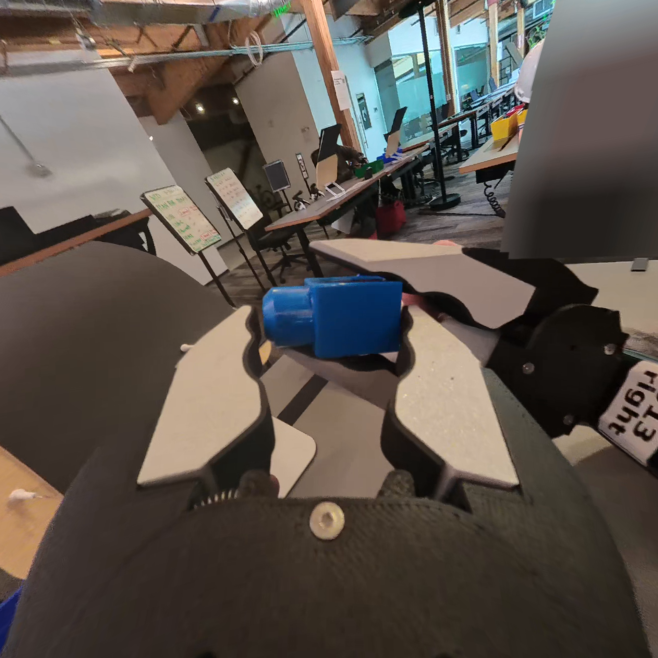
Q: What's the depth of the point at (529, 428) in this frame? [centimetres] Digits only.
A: 6.9
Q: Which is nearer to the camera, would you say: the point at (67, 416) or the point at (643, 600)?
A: point at (643, 600)
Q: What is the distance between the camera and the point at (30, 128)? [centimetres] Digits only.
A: 304.0
